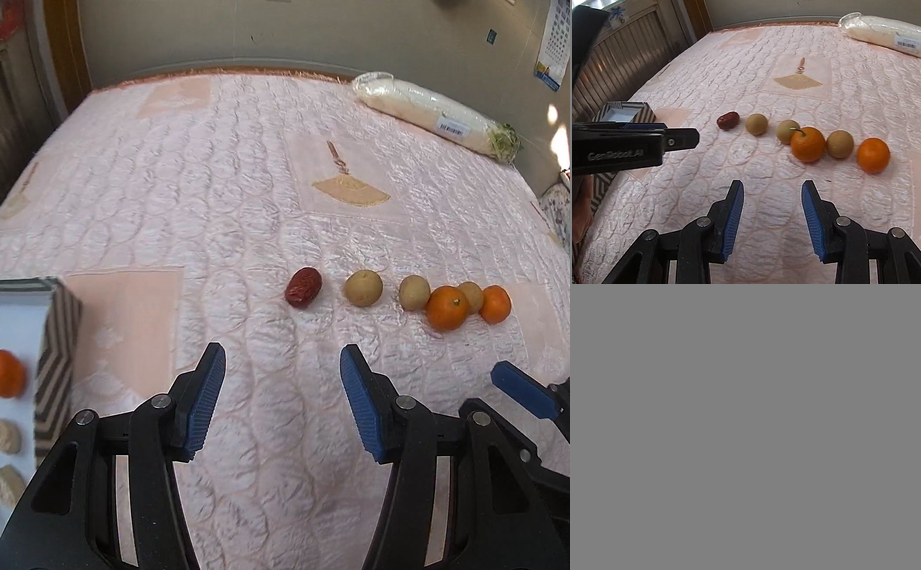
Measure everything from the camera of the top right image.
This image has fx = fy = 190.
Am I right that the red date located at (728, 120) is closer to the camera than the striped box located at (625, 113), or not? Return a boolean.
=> True
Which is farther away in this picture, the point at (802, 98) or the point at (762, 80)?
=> The point at (762, 80).
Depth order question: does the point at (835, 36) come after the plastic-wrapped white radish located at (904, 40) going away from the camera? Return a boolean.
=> True
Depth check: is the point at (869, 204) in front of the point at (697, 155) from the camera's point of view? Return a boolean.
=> True
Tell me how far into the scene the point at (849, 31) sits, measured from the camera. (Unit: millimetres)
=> About 312 millimetres.
